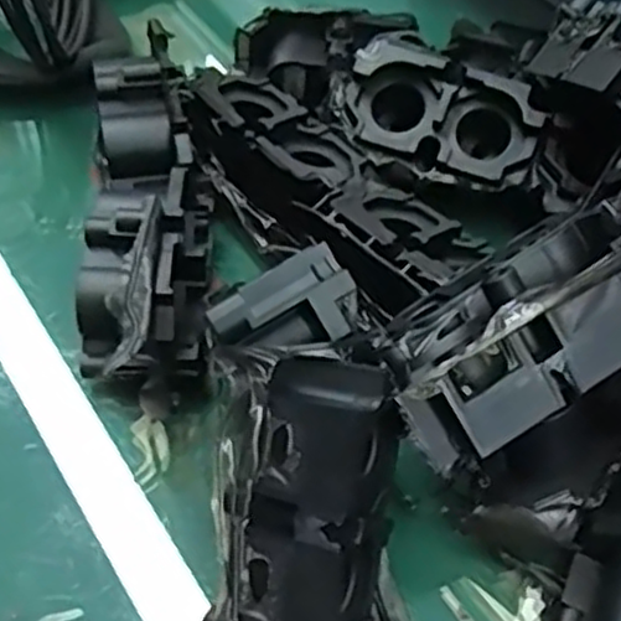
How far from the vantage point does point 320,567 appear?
25.5 centimetres

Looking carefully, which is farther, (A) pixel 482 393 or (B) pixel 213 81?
(B) pixel 213 81

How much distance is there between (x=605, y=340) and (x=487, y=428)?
0.166ft

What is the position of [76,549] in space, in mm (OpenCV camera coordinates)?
(-88, 90, 312)

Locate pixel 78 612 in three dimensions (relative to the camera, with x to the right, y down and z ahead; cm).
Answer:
(-8.4, 10.9, 29.9)

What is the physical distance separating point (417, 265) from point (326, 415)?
0.328 ft

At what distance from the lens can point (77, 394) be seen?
139.7 cm

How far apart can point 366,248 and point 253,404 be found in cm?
10.3

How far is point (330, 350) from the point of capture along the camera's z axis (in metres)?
0.278

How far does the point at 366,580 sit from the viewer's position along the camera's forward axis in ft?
0.955

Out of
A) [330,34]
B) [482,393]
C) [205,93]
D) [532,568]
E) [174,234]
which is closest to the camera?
[482,393]

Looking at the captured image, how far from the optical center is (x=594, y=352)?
0.278m

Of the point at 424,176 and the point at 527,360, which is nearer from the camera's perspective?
the point at 527,360

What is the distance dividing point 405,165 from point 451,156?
0.078 ft

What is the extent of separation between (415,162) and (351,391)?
190 mm

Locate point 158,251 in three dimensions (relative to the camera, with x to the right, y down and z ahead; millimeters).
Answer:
(-62, -24, 341)

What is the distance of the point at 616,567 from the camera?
29.0 centimetres

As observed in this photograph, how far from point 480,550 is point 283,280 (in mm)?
137

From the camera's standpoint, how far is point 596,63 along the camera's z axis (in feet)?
1.251

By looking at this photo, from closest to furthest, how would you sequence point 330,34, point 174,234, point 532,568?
point 532,568 < point 174,234 < point 330,34

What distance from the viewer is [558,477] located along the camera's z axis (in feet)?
1.004

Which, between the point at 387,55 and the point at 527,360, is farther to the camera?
the point at 387,55

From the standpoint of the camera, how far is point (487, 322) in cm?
27.0
